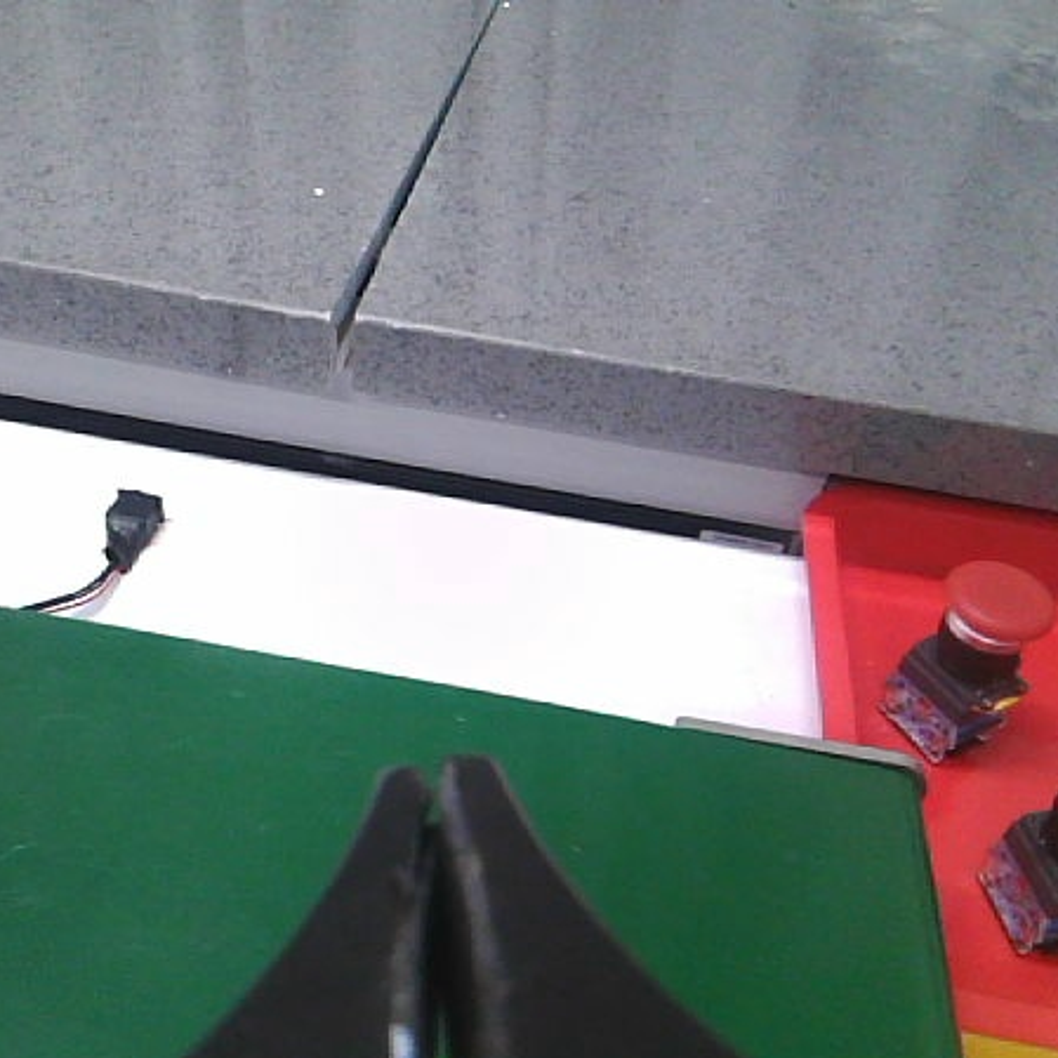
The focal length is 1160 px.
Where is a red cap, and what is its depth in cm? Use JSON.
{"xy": [995, 599], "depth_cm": 41.3}
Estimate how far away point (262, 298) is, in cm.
49.3
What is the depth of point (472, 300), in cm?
50.6
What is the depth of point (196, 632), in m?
0.480
